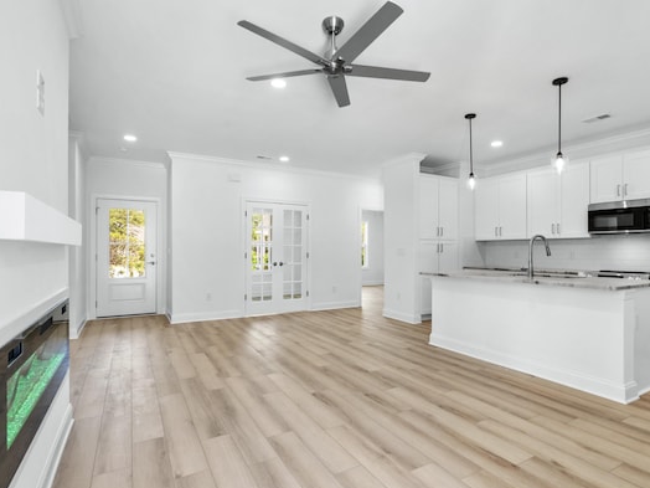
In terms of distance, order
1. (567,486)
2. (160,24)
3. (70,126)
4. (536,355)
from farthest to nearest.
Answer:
(70,126)
(536,355)
(160,24)
(567,486)

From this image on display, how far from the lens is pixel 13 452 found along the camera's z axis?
1335 millimetres

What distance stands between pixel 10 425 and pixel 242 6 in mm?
2470

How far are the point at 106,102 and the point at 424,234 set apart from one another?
455cm

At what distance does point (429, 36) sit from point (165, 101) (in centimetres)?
276

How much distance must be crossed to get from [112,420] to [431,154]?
211 inches

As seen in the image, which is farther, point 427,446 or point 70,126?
point 70,126

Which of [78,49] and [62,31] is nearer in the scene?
[62,31]

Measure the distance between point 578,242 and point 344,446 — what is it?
4928 millimetres

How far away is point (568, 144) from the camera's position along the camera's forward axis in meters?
5.21

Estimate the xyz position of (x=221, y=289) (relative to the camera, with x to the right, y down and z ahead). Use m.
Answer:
(-1.74, 0.78, 6.22)

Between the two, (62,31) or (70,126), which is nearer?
(62,31)

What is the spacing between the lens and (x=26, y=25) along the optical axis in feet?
5.24

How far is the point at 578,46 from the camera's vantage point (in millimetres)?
2669

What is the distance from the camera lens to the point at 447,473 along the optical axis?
1844mm

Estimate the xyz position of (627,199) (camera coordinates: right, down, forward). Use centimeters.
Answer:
(380, -56, 433)

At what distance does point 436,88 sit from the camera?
3.44 metres

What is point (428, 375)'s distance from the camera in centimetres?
329

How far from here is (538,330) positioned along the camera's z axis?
325cm

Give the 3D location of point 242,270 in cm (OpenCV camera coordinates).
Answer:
(-143, 46, 639)

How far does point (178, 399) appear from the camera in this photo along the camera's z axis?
114 inches

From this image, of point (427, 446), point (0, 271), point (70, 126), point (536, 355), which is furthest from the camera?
point (70, 126)

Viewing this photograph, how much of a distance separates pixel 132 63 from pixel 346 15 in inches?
74.9
